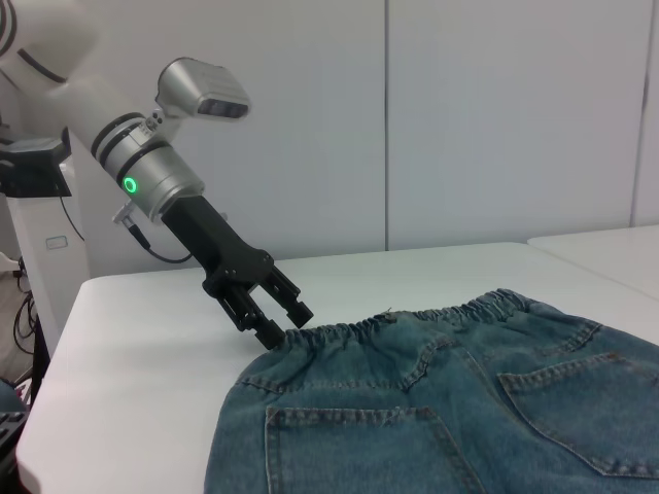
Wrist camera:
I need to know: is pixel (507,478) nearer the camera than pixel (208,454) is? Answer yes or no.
Yes
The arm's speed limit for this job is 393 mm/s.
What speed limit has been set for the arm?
393 mm/s
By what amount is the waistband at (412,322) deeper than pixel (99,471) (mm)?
134 millimetres
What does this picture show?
A white robot arm with a black gripper reaches down to the elastic waistband of blue denim clothing lying on a white table.
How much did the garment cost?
The photo can't tell us what the garment cost.
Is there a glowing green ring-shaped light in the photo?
Yes, there is.
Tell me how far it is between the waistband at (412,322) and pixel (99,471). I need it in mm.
264 millimetres
